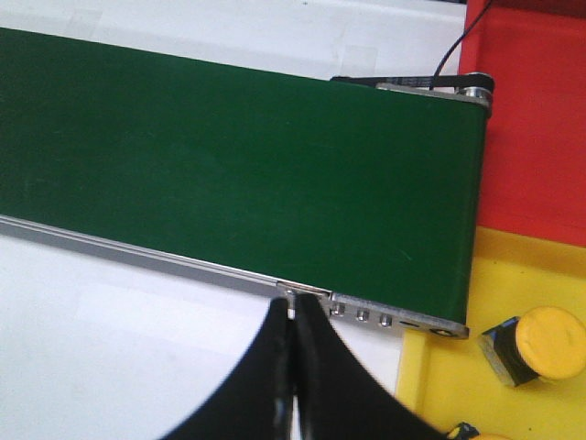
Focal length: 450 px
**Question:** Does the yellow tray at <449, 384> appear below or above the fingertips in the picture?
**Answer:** below

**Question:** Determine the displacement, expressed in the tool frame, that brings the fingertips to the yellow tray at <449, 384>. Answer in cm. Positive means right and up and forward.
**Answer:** [10.4, -14.7, 14.9]

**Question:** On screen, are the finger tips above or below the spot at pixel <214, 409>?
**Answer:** above

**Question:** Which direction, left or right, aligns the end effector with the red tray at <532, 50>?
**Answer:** right

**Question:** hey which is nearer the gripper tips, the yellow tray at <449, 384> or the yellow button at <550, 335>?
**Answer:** yellow button

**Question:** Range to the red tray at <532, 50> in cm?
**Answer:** 40.6

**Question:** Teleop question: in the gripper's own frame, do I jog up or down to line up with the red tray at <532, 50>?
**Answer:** up

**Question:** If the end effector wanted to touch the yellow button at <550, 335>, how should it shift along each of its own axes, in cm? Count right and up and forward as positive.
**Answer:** [13.6, -7.7, 10.8]

